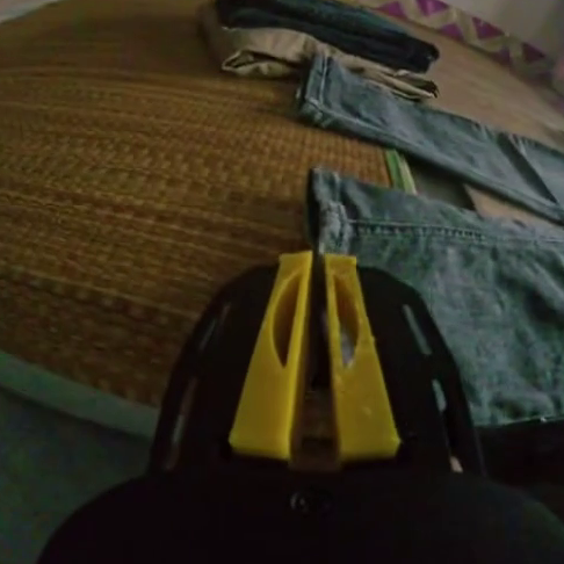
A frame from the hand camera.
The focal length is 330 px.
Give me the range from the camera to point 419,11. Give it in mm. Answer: 1632
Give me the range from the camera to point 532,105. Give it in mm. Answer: 1065
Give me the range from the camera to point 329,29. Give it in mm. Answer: 510
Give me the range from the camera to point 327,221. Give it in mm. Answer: 276
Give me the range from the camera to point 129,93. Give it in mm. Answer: 392
